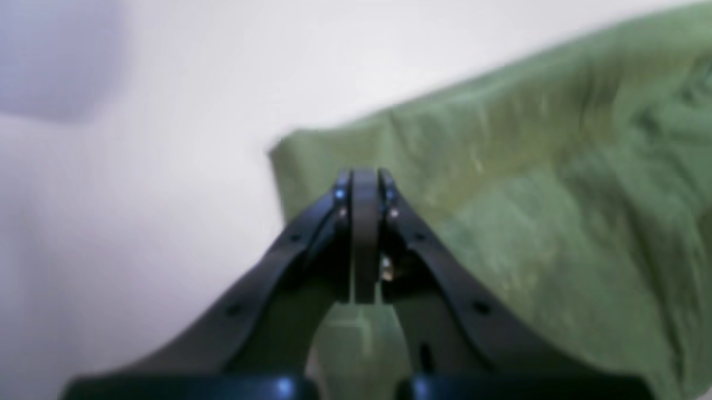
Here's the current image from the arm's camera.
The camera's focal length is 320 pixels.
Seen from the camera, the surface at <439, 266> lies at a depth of 7.3 cm.
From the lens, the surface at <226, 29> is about 18.8 cm away.
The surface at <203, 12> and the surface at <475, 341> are 22.4 cm apart.
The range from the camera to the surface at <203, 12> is 19.2 cm.
